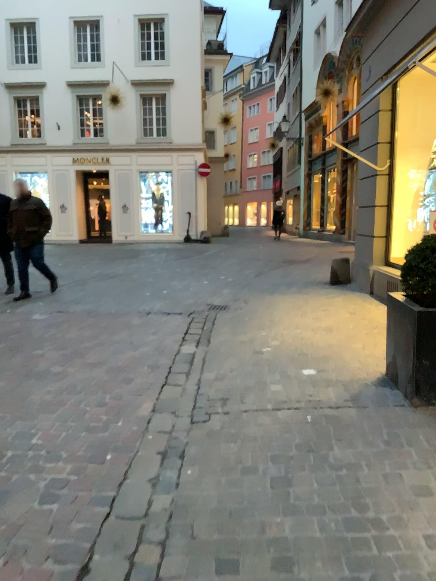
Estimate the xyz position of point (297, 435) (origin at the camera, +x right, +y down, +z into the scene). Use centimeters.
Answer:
(43, 82, 262)

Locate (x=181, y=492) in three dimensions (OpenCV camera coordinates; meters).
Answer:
(-0.16, 0.93, 2.16)

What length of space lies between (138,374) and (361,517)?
207cm

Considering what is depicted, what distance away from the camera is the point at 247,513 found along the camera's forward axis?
200 cm

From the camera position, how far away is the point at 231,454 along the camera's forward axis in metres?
2.47

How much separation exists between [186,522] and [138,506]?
9.3 inches

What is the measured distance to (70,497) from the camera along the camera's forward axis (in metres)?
2.11

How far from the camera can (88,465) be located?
2367 mm

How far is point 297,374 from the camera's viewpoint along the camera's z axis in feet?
11.6

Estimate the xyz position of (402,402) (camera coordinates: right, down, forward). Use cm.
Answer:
(112, 72, 295)

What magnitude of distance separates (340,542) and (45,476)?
134cm

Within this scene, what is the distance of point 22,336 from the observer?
4.67 metres

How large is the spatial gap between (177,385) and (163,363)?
0.50 meters

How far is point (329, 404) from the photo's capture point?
3.00 m

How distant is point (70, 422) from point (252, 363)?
1530mm

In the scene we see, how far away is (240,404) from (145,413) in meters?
0.60

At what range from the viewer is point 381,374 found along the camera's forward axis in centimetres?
344

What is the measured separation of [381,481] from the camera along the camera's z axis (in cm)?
217
